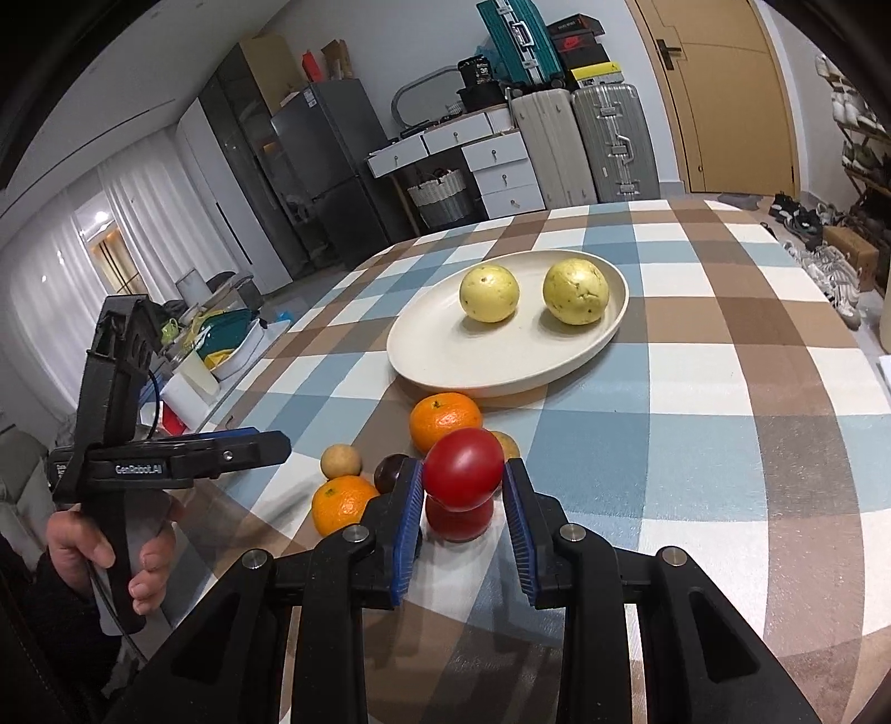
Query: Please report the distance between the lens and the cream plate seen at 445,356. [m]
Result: 0.276 m
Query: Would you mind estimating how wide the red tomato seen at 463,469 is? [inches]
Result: 1.0 in
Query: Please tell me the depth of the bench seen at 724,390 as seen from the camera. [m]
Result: 0.159 m
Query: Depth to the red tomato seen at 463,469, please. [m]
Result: 0.111 m
